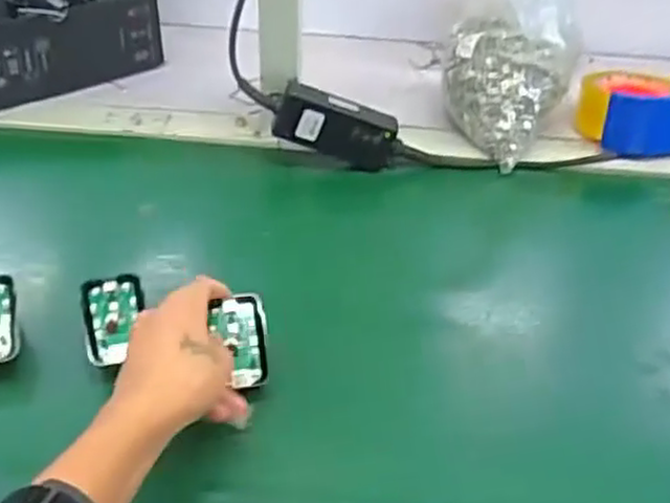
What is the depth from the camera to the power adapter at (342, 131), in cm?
71.5
